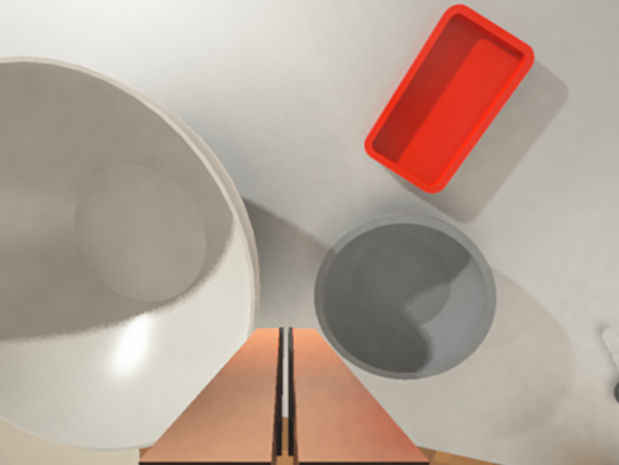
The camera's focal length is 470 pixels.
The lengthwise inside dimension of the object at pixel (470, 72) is 64 millimetres.
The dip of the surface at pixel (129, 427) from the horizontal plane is 77°.
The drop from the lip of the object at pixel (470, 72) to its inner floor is 8 millimetres.
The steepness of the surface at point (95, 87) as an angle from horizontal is 64°.
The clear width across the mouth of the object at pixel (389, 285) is 74 millimetres.
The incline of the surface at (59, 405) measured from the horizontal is 74°.
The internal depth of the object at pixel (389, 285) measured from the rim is 22 millimetres.
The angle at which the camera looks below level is 73°.
